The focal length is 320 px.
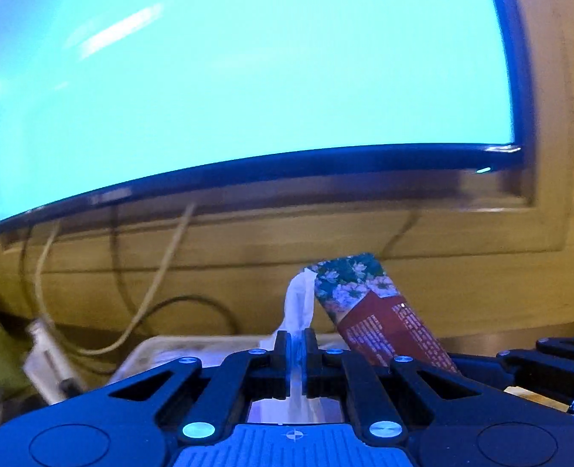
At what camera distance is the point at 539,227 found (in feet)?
0.969

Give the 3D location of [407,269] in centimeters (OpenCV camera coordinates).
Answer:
(14.1, 4.1, 35.3)

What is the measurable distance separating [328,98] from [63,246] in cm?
50.6

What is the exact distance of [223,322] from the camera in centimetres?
43.7

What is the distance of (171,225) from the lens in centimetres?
40.8

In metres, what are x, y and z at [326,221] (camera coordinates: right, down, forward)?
(0.045, -0.013, 0.360)

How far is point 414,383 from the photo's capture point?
0.242 feet

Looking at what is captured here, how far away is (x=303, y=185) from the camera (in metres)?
0.357

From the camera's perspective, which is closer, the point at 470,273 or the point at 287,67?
the point at 287,67

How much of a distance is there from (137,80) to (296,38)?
182mm

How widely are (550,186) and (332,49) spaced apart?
0.949 ft

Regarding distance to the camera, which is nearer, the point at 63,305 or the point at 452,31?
the point at 452,31

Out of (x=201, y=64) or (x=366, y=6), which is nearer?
(x=366, y=6)

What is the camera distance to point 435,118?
252 mm

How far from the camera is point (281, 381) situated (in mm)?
92

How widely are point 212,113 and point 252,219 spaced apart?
13.7 cm

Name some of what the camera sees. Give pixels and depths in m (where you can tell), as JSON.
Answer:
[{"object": "thin white paper packet", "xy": [299, 305]}, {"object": "large lit monitor", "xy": [237, 92], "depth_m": 0.286}, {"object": "snack packet", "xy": [369, 313]}, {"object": "white basket", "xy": [178, 347]}, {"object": "white plug", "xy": [46, 364]}]

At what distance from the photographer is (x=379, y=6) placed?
0.229 meters
